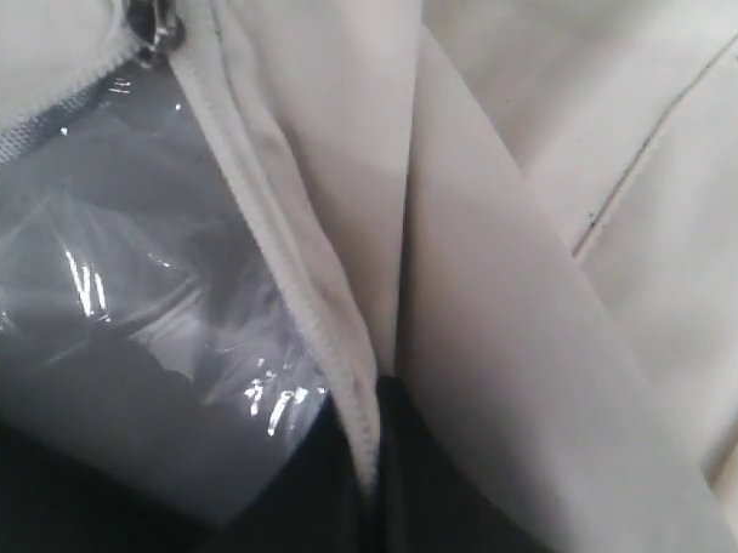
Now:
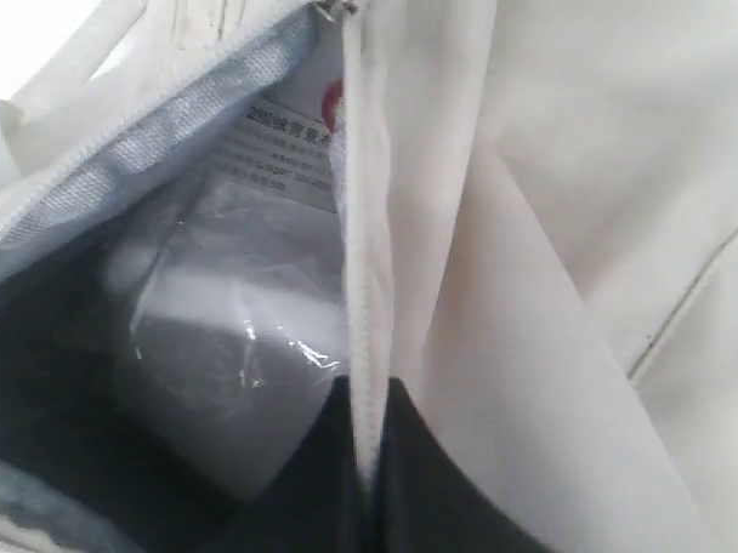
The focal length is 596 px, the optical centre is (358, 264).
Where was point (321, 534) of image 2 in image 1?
on the gripper
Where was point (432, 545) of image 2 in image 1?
on the gripper
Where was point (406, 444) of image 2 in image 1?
on the gripper
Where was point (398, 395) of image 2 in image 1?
on the gripper
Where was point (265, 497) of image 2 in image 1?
on the gripper
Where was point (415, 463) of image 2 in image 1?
on the gripper
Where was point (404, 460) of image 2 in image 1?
on the gripper
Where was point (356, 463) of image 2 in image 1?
on the gripper
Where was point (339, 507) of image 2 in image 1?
on the gripper
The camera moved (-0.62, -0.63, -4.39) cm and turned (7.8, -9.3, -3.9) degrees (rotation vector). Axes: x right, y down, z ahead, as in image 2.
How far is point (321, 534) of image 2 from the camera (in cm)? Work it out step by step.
Match in image 1: it moves with the camera, so can't triangulate
Estimated depth ≈ 6.8 cm
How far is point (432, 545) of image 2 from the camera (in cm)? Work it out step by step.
Match in image 1: it moves with the camera, so can't triangulate
Estimated depth ≈ 6.5 cm
